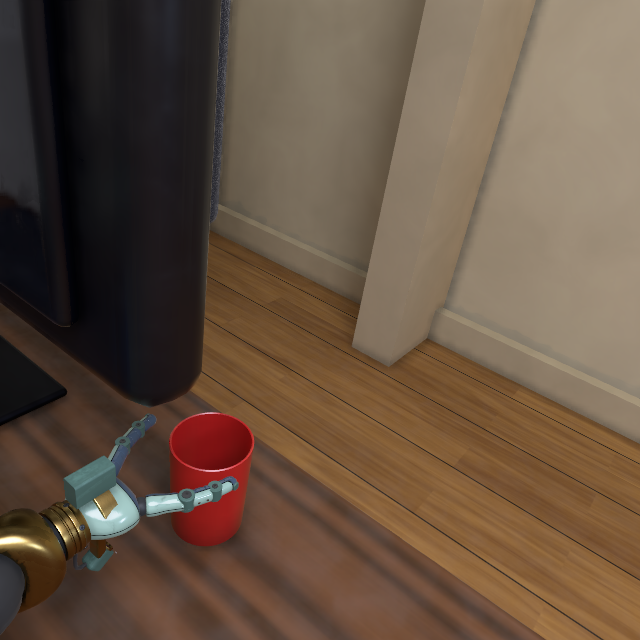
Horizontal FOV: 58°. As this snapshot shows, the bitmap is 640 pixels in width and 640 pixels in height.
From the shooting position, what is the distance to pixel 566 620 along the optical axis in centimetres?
134.4

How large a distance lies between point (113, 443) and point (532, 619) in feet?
3.759

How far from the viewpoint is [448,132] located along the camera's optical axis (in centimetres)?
168.4

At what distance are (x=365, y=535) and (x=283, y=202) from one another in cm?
225.7

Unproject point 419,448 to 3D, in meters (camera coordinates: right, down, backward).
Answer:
(0.307, 0.396, -1.771)

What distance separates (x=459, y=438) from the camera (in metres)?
1.839

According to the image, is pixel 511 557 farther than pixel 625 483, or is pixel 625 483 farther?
pixel 625 483

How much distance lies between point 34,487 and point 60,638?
0.166 meters

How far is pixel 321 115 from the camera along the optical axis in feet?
7.895

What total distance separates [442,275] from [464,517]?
92.8 cm

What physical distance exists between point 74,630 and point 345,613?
22.6 cm

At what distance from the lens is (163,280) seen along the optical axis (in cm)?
31.5

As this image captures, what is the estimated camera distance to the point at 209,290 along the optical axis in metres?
2.403

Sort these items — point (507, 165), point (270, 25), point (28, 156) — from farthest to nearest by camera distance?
point (270, 25)
point (507, 165)
point (28, 156)

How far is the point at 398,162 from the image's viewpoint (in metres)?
1.816

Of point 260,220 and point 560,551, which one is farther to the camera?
point 260,220

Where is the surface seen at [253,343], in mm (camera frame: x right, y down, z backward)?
(-245, 87, -2120)

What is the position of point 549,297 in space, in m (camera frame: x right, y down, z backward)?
(0.829, -0.081, -2.075)

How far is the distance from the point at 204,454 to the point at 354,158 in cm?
199.1

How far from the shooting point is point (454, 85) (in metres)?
1.628

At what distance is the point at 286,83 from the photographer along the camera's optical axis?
8.070ft

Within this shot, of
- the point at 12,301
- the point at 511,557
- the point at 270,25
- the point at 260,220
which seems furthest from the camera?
the point at 260,220

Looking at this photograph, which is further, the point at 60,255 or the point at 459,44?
the point at 459,44
